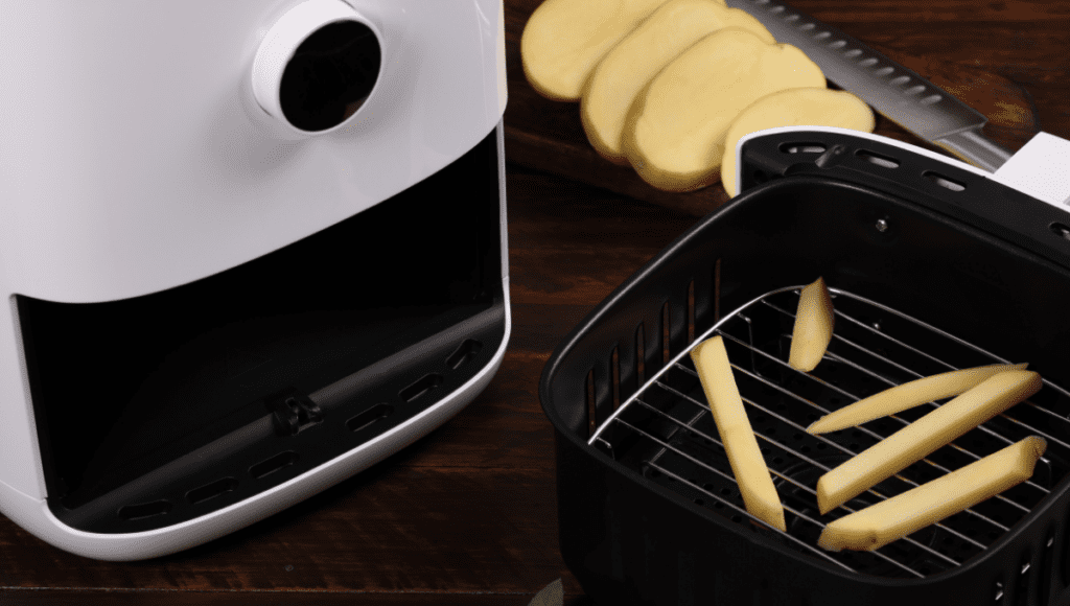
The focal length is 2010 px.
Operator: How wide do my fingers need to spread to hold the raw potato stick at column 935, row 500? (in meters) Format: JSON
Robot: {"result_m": 0.013}
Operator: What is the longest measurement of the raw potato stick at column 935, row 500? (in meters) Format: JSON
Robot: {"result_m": 0.088}
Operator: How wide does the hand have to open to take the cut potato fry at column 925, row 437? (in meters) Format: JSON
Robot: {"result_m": 0.012}
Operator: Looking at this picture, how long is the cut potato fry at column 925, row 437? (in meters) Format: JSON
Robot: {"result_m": 0.094}
